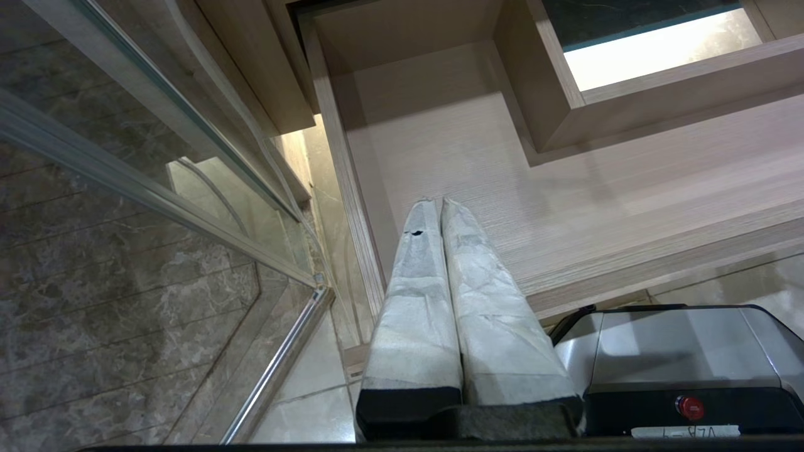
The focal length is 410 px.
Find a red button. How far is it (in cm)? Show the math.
Location: (688, 403)
Opposite edges: (678, 398), (702, 416)
Size in pixels = √((702 - 678)² + (416 - 398)²) = 30 px
True size ≈ 3.5 cm
Depth = focal length × true size / size in pixels = 410 × 3.5 / 30 = 47.8 cm
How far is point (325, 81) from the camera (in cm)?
42.1
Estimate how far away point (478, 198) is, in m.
0.519
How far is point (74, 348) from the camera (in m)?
0.692
